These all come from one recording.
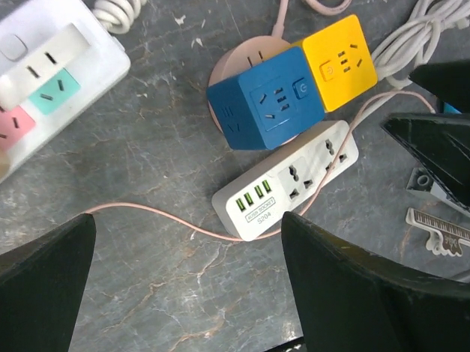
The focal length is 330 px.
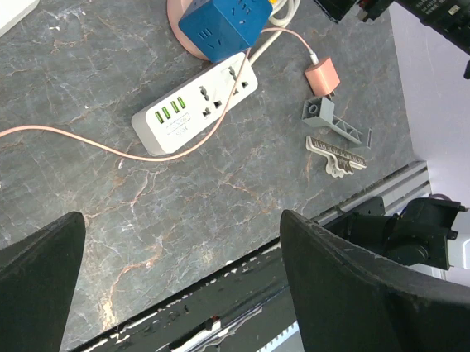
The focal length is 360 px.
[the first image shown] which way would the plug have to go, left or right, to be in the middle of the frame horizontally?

right

